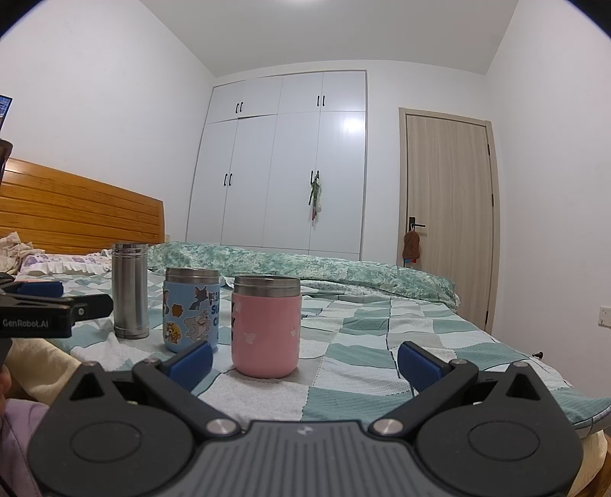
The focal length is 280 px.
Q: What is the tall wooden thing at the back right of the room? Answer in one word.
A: Door
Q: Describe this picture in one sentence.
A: A black gripper is held over a bed with a checked cover, where three metal-rimmed containers stand, with a white wardrobe and a closed wooden door behind.
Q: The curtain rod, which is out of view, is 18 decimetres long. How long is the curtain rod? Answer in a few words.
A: 18 decimetres
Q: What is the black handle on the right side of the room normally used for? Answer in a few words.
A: Opening and closing the door.
Q: Depth to the checked green bedspread @ (382,344), please.
A: 48 cm
Q: How far into the scene is the surface at (446,195), counting from the camera?
A: 218 cm
Q: Which is closer to where the photo was taken from, the surface at (254,57) or the surface at (501,99)?
A: the surface at (501,99)
